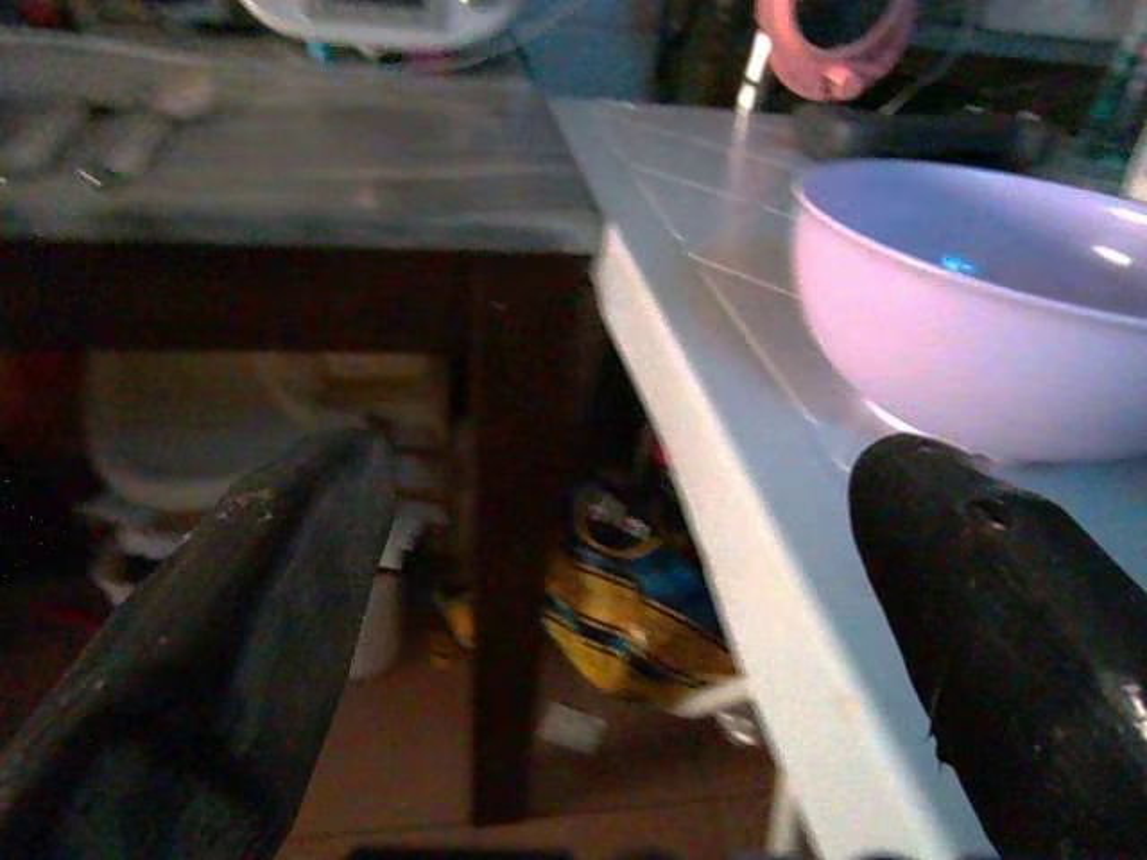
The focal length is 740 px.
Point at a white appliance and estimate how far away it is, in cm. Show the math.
Location: (371, 25)
Edge pixels: (267, 25), (506, 25)
Apparent size = 506 - 267 = 239 px
Real size ≈ 19.3 cm
Depth = focal length × real size / apparent size = 740 × 19.3 / 239 = 59.8 cm
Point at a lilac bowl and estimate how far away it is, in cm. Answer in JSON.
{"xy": [974, 300], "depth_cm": 16.9}
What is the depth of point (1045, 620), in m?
0.063
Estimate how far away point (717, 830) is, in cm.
80.1
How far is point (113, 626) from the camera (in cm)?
6.1
